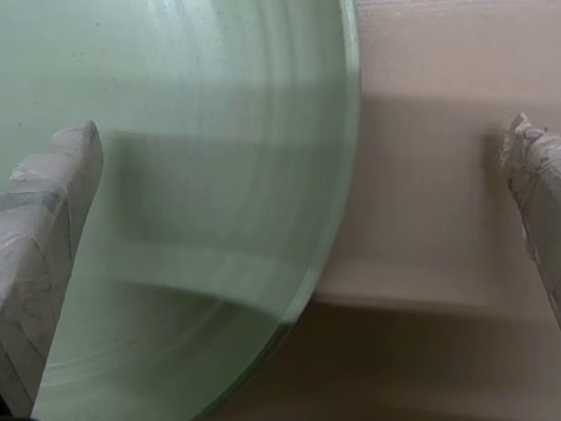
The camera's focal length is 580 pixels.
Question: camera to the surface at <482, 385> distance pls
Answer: about 156 millimeters

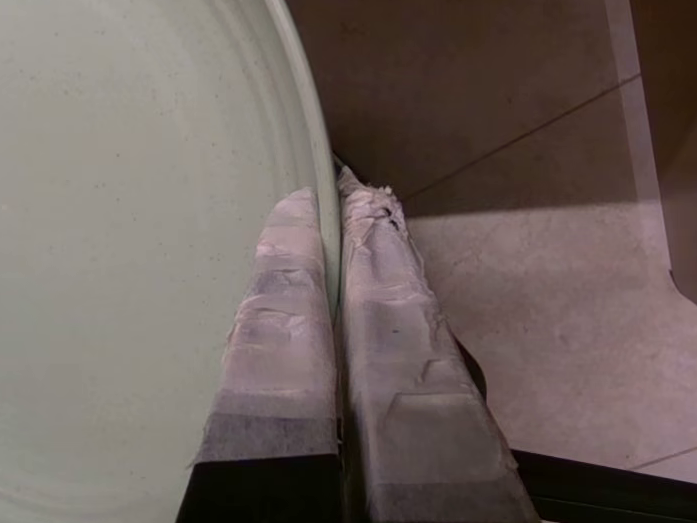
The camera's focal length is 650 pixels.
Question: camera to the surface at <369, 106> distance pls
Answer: about 666 millimeters

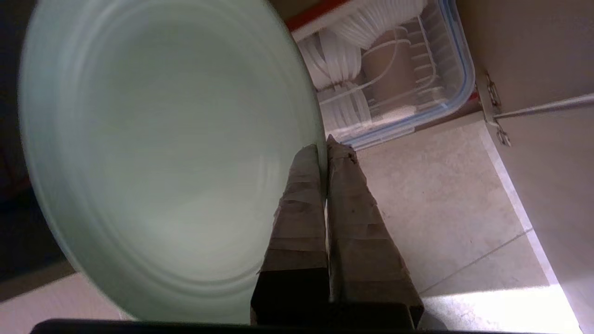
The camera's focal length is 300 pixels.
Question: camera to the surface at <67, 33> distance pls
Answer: about 162 millimeters

